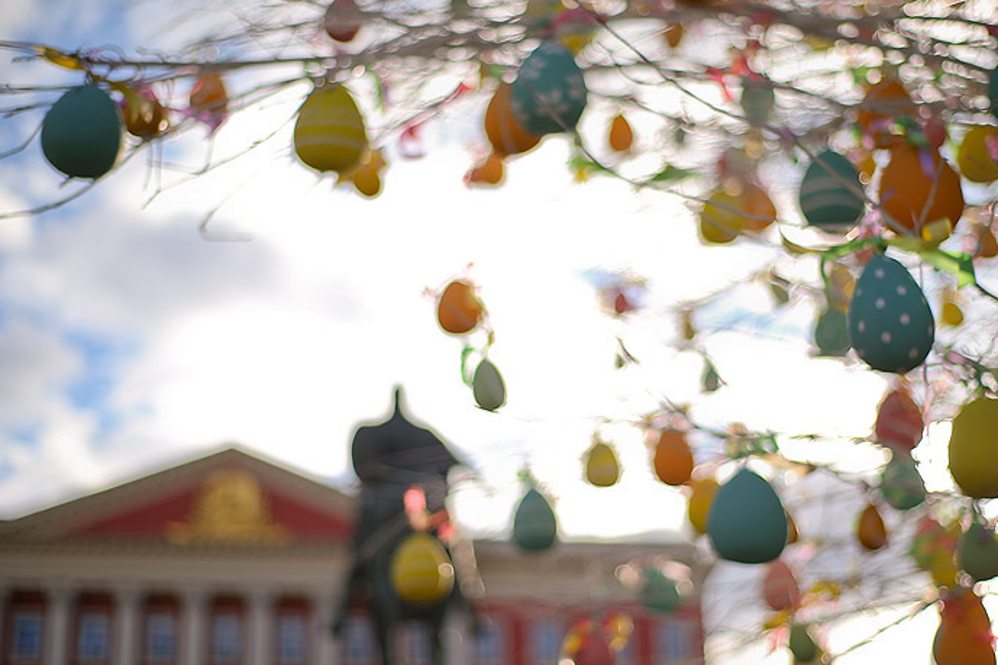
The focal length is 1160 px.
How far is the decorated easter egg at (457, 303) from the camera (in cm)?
423.4
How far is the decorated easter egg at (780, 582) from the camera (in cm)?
442.2
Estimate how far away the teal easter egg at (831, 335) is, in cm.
379.5
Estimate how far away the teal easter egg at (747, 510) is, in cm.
295.1
